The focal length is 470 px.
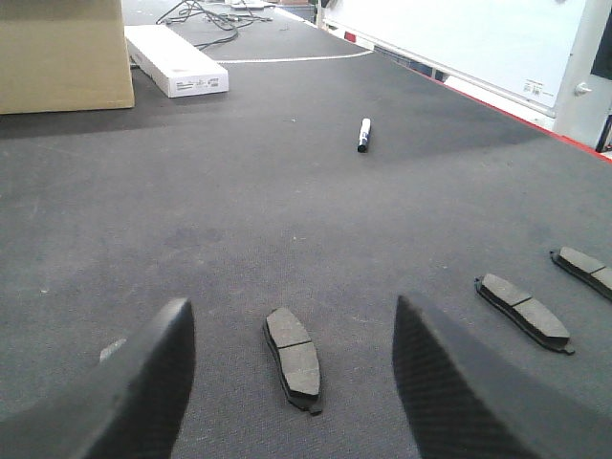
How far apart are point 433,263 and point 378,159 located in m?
0.30

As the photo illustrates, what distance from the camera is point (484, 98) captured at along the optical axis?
3.689 ft

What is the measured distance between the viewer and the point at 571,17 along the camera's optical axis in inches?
35.40

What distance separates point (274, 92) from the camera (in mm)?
1109

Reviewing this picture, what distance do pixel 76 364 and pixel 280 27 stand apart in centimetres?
163.1

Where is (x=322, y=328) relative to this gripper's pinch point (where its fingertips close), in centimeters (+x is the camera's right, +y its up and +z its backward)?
(2.8, -8.6, -33.8)

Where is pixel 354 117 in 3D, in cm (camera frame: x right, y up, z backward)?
(12.7, 19.2, -98.9)

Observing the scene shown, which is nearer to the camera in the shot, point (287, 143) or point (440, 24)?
point (287, 143)

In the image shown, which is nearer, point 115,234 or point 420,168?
point 115,234

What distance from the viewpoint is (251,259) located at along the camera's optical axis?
54.8 centimetres

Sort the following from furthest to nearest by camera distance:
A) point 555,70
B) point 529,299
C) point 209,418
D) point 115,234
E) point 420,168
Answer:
1. point 555,70
2. point 420,168
3. point 115,234
4. point 529,299
5. point 209,418

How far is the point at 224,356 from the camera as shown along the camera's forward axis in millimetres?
424

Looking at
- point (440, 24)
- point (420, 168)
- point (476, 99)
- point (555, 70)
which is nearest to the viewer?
point (420, 168)

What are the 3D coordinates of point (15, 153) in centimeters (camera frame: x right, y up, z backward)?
(-44.4, 8.9, -76.4)

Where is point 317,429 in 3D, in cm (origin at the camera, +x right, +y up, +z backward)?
(1.9, -17.1, -36.7)

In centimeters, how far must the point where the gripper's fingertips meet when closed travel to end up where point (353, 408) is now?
29.9

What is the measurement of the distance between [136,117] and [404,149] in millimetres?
518

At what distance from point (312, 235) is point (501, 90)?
738mm

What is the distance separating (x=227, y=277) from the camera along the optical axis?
518 millimetres

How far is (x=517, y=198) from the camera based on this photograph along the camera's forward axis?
0.71m

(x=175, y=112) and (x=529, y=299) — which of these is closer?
(x=529, y=299)

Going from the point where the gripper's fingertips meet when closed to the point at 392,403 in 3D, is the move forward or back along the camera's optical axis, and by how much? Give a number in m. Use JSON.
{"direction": "forward", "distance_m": 0.270}

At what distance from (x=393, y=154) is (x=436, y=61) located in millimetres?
592

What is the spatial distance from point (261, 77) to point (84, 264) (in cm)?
80.3

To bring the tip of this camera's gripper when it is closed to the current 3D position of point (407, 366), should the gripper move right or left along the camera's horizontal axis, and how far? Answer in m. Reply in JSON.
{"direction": "right", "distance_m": 0.026}

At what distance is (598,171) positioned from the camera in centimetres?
79.7

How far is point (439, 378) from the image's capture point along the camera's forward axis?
91 millimetres
